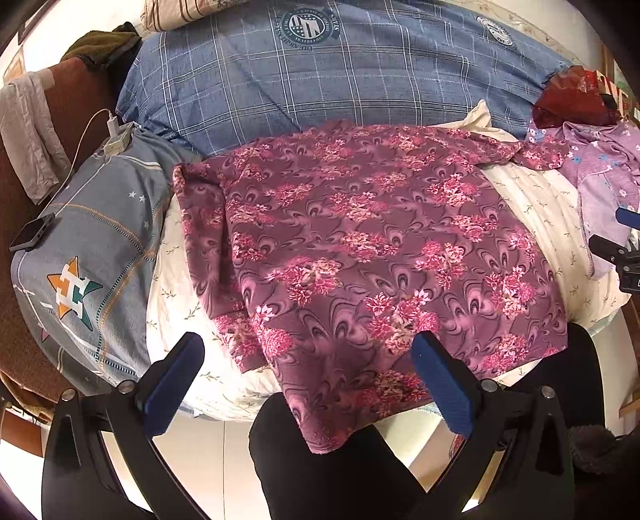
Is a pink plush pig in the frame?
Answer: No
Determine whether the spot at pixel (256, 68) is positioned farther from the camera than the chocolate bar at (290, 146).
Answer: No chocolate bar in view
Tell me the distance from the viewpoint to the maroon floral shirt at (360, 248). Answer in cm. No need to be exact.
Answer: 23 centimeters
